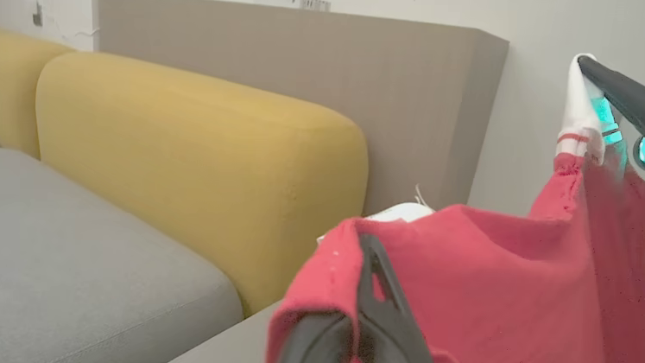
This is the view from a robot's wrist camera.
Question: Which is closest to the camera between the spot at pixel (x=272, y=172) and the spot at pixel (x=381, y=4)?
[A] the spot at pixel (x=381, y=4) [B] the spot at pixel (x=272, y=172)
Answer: [B] the spot at pixel (x=272, y=172)

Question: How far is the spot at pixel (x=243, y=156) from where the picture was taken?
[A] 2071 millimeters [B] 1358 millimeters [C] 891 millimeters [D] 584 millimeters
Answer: [C] 891 millimeters

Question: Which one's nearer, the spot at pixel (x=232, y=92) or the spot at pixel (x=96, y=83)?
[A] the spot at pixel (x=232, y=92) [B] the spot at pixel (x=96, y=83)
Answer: [A] the spot at pixel (x=232, y=92)

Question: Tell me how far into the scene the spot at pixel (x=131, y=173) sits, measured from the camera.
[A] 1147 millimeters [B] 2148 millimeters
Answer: [A] 1147 millimeters

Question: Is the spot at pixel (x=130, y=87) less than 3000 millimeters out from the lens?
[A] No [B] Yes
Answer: [B] Yes

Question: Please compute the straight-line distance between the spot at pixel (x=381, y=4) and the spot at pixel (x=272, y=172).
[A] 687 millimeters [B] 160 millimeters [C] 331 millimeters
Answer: [A] 687 millimeters

